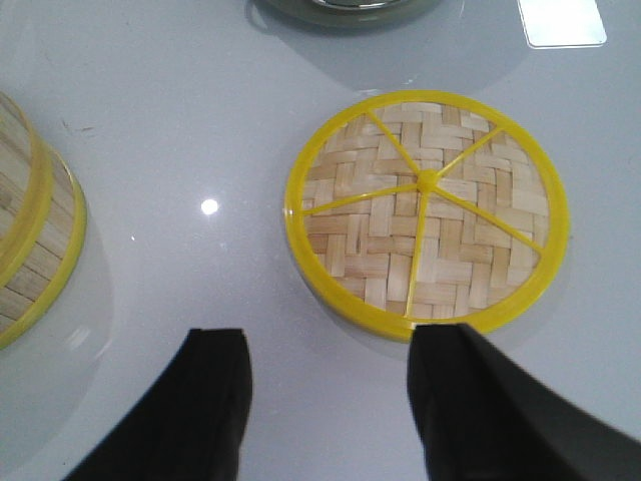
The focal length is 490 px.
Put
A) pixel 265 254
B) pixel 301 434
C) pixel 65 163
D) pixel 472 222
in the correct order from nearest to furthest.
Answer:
pixel 301 434 → pixel 472 222 → pixel 265 254 → pixel 65 163

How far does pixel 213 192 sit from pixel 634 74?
40.3cm

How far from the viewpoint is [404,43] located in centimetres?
49.3

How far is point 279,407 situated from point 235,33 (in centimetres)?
36.5

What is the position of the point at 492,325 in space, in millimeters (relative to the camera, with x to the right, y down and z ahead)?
(123, 68, 349)

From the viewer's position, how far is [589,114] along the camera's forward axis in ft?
1.465

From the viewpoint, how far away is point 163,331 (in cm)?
37.5

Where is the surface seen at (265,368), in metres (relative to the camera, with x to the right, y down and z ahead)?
(-0.037, 0.101, 0.360)

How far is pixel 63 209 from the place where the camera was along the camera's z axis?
0.384 meters

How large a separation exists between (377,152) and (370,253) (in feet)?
0.285

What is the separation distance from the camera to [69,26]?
519mm

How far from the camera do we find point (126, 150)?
44.8cm

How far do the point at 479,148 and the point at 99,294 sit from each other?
0.323 m

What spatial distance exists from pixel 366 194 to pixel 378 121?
7.8 cm

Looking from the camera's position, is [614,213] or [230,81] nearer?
[614,213]

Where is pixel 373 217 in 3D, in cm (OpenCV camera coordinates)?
(4.2, -0.8, 37.2)

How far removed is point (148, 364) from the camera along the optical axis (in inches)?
14.37

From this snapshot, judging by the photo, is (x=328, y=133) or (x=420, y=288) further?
(x=328, y=133)

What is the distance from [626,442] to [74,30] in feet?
1.917

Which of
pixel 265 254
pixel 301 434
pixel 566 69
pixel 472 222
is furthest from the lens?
pixel 566 69

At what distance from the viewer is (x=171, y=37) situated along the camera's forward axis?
50.7cm

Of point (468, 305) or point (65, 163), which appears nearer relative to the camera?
point (468, 305)

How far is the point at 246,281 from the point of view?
39.0 centimetres
